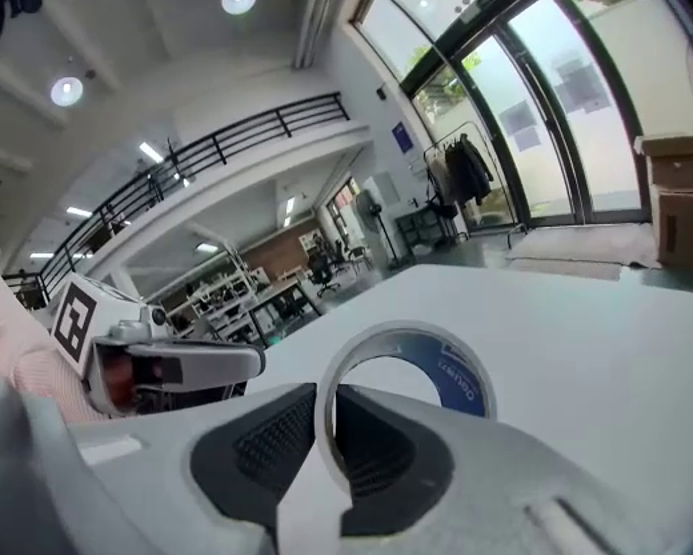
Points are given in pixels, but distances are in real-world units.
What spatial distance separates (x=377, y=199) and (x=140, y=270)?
5.82m

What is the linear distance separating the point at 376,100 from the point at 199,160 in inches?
125.98

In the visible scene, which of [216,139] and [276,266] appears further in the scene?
[276,266]

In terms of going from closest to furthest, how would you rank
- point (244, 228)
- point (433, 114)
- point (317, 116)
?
1. point (433, 114)
2. point (317, 116)
3. point (244, 228)

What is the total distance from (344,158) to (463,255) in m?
3.37

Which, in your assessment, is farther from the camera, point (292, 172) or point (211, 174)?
point (292, 172)

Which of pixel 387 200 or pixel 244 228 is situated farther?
pixel 244 228

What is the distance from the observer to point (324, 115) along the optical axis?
3385 millimetres

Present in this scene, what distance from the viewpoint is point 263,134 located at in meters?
3.06

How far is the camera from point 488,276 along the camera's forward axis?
1.108 feet

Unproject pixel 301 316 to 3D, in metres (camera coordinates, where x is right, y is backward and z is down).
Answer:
(-0.741, -3.265, 0.655)

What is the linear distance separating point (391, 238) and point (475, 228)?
145.4 centimetres

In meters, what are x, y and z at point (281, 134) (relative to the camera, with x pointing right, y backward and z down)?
(-1.122, -3.151, -2.626)

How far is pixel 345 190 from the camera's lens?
513.3cm

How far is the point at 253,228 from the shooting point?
5.42 metres

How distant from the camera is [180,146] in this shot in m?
2.84

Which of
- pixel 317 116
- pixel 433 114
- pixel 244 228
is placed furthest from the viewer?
pixel 244 228

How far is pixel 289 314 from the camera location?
3399 millimetres

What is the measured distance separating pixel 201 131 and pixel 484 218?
16.742ft

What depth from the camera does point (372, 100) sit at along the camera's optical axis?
2.86 m

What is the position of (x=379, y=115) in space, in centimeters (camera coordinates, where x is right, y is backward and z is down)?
(60.3, -296.6, -276.9)

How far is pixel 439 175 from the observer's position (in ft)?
8.24

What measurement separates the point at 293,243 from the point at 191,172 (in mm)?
3249
